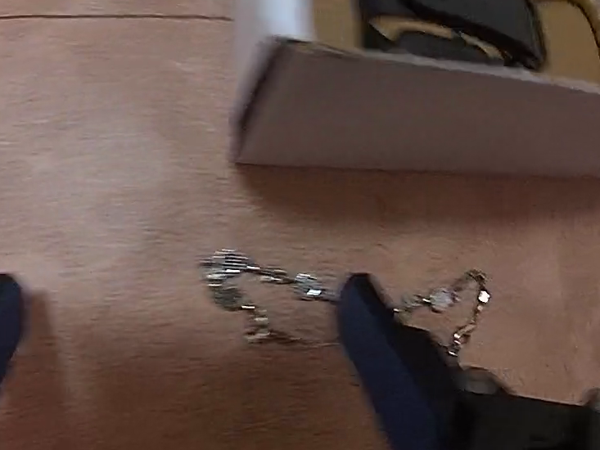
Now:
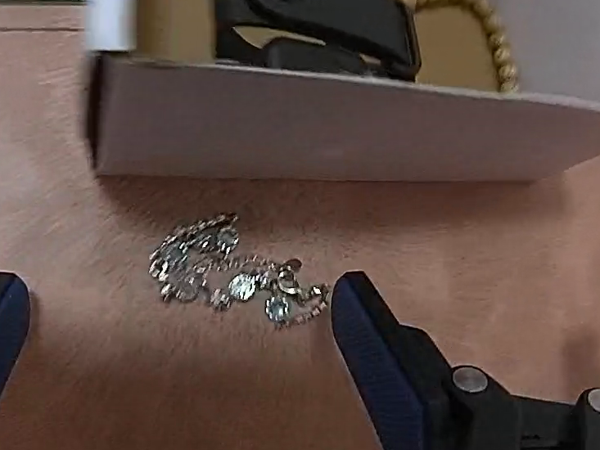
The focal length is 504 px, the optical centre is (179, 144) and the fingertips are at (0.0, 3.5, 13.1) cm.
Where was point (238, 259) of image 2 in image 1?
[369, 251]
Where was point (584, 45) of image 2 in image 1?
out of view
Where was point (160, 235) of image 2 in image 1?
[296, 225]
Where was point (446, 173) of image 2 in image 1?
[562, 168]
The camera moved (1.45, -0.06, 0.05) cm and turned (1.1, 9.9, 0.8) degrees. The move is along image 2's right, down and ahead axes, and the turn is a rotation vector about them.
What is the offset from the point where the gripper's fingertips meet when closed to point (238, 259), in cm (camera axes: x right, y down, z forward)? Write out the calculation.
Match in image 1: (369, 251)
Lens distortion: too large to triangulate
Estimated depth: about 14.2 cm
Right of the camera = (x - centre x) * depth / focal length = (238 - 179) * 14.2 / 504 = 1.7 cm
Down from the camera = (y - centre y) * depth / focal length = (259 - 144) * 14.2 / 504 = 3.2 cm
Offset = (right, down, depth) - fingertips = (1.7, 3.2, 14.2) - (0.0, 3.5, 13.1) = (1.7, -0.3, 1.1) cm
Between the fingers? maybe
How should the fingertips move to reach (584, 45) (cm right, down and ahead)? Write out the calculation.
Match in image 1: out of view, so can't triangulate
Estimated depth: about 14.4 cm
Right of the camera: about 15.6 cm
Down from the camera: about -3.8 cm
Offset = (right, down, depth) - fingertips = (15.6, -3.8, 14.4) - (0.0, 3.5, 13.1) = (15.6, -7.3, 1.3) cm
Between the fingers? no
